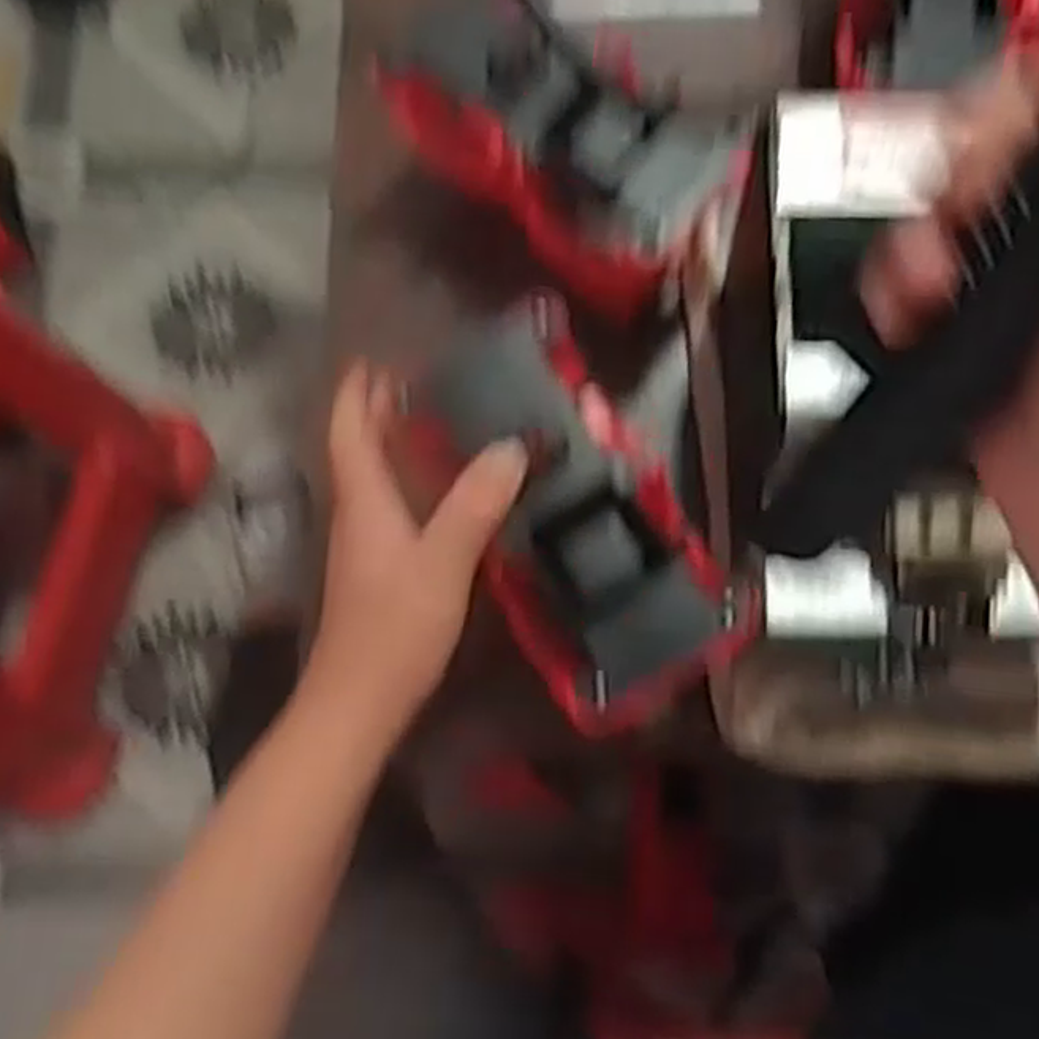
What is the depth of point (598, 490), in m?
0.446
